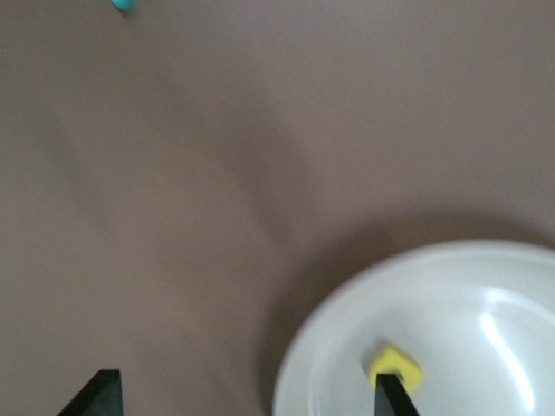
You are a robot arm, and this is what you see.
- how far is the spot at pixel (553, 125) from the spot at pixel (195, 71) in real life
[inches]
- Roughly 6.8 inches.
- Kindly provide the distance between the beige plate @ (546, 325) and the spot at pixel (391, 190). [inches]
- Roughly 4.1 inches.
